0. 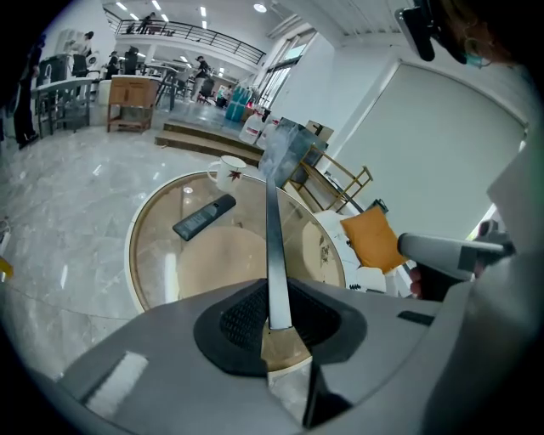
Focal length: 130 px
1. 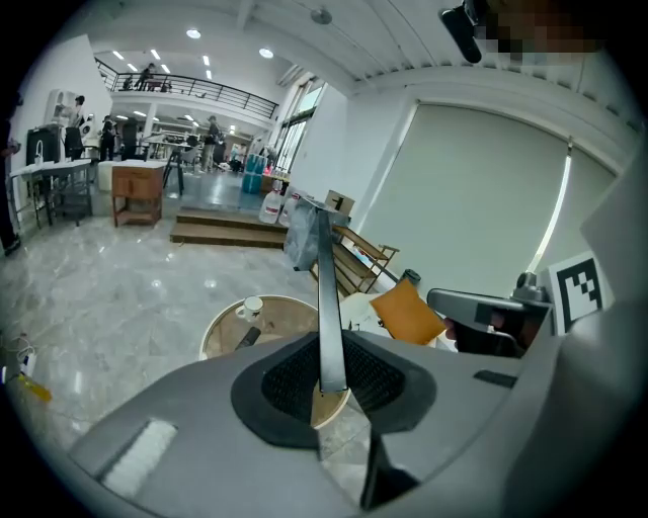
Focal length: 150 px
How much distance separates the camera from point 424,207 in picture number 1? 1.35 metres
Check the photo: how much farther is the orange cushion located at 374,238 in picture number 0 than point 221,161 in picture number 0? 0.52 metres
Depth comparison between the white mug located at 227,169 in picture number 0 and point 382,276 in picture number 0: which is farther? point 382,276 in picture number 0
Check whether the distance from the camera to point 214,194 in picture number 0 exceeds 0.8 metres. no
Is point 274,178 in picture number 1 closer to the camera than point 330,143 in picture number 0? no
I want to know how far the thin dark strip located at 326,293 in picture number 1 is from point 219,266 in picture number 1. 1.60 metres
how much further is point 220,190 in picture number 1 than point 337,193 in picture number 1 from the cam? 0.49 metres
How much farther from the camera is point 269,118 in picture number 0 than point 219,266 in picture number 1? 0.69 metres
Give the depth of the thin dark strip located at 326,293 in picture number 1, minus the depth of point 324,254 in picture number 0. -0.35 metres
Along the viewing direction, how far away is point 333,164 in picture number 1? 2.10 metres
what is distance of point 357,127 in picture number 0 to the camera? 1.29 metres
